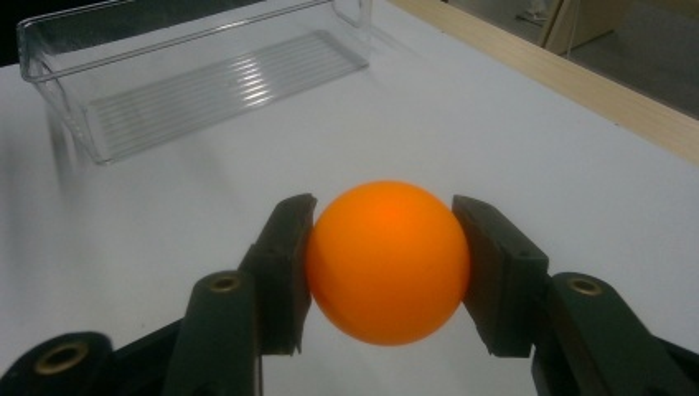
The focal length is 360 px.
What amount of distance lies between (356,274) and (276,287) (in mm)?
16

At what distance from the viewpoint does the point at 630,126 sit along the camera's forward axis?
318mm

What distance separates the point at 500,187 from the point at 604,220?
0.066 metres

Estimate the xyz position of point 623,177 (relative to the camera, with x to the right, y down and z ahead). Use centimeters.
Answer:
(19.6, -1.4, 25.3)

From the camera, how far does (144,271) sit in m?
0.211

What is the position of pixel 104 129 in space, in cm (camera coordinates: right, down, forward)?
(-20.0, -5.6, 29.2)

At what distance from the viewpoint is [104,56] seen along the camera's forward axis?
0.302 meters

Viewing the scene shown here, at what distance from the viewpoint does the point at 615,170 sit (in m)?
0.257

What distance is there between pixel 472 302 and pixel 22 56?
30.5cm

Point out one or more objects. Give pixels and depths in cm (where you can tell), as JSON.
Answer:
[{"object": "ball", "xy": [388, 259], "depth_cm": 7.1}, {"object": "clear plastic tray", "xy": [206, 75]}]

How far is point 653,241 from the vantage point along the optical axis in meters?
0.218

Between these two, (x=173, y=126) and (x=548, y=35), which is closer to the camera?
(x=173, y=126)

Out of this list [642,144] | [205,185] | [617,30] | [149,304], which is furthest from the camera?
[617,30]

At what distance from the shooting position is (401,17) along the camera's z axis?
1.372ft

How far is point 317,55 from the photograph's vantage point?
0.318 metres

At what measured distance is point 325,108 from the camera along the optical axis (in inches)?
12.20

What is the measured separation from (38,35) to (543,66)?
45.5cm

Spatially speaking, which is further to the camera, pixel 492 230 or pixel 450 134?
pixel 450 134
